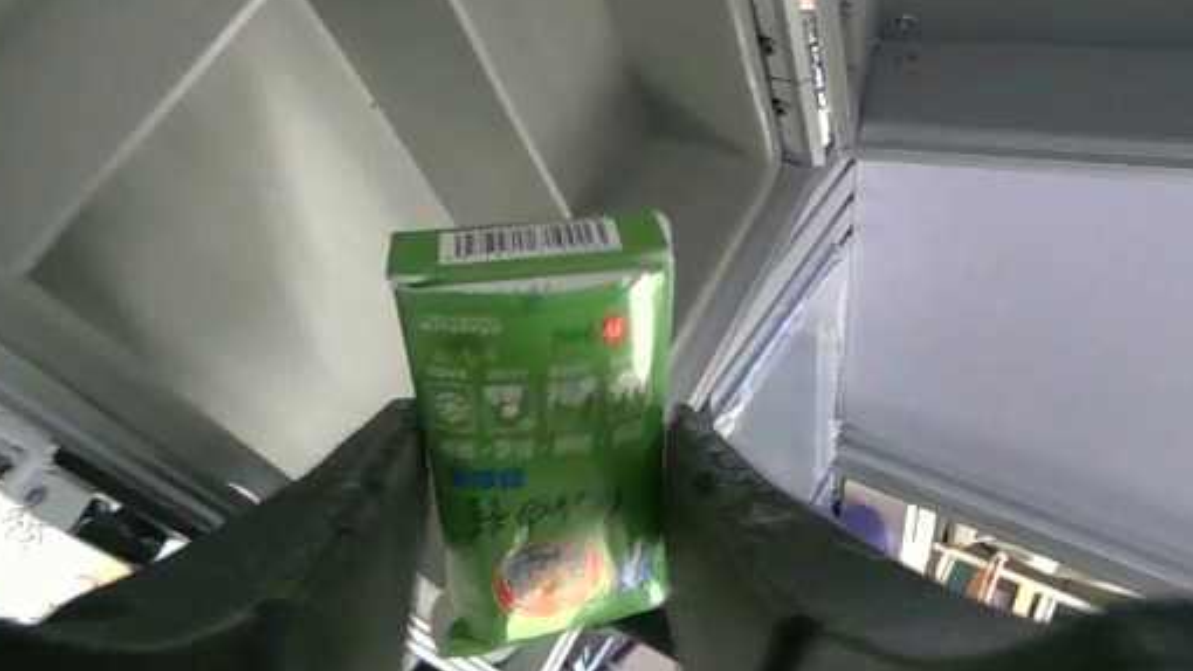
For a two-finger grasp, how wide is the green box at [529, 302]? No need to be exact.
3 cm
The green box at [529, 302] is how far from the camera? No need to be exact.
12 cm
